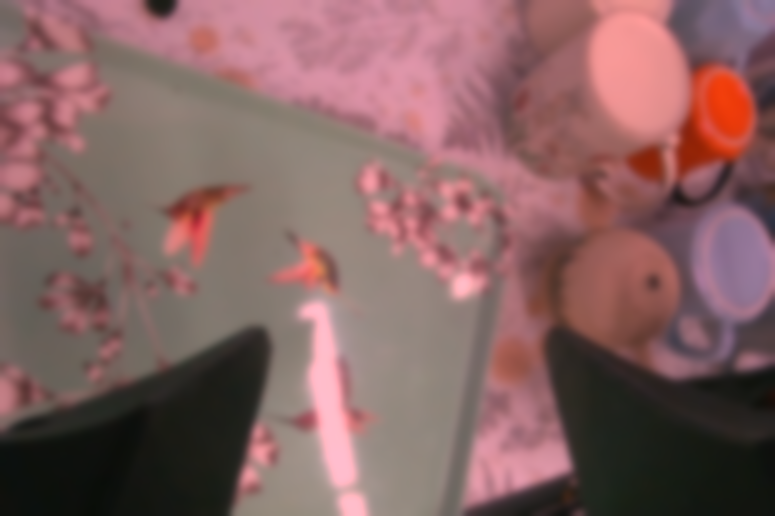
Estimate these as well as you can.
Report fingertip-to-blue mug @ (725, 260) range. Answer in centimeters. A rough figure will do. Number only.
36
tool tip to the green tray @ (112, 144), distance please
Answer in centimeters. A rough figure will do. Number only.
28
